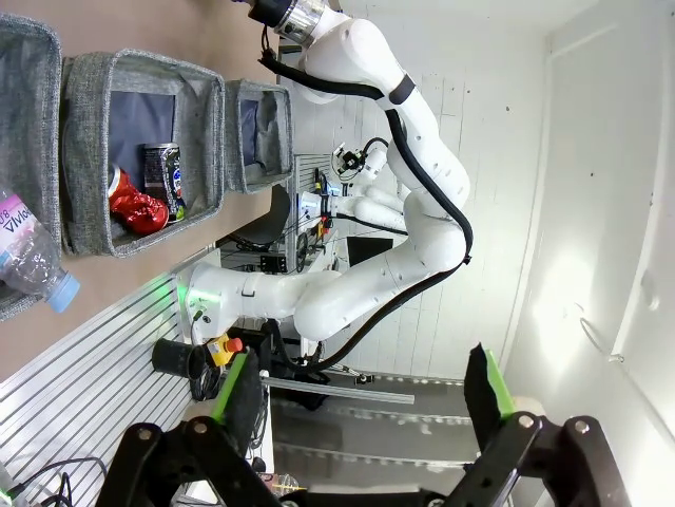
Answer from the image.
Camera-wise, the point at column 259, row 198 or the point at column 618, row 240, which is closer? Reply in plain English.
That's the point at column 259, row 198.
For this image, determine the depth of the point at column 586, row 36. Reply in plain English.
The depth is 223 cm.
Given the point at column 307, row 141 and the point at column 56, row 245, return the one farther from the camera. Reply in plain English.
The point at column 307, row 141, it's more distant.
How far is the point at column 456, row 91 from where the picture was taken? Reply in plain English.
The camera is 326 cm from the point at column 456, row 91.
